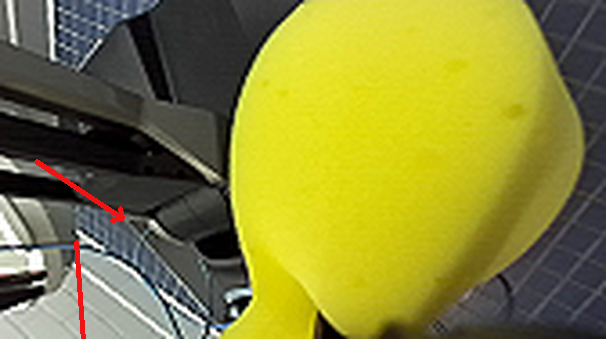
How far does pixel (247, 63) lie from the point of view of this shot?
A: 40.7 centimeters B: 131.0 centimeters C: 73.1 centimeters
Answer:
A: 40.7 centimeters
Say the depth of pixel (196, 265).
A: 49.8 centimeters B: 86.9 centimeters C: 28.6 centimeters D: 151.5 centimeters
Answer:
A: 49.8 centimeters
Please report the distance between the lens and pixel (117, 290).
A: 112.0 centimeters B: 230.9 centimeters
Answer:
A: 112.0 centimeters
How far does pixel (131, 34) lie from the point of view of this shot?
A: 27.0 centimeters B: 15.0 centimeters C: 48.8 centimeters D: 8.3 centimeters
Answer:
C: 48.8 centimeters
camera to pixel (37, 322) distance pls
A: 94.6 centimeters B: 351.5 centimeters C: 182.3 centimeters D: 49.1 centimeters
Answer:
A: 94.6 centimeters
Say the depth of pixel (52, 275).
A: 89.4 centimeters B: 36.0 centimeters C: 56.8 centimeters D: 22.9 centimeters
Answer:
C: 56.8 centimeters
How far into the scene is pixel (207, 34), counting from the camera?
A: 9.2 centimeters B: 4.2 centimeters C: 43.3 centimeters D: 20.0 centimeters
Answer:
C: 43.3 centimeters
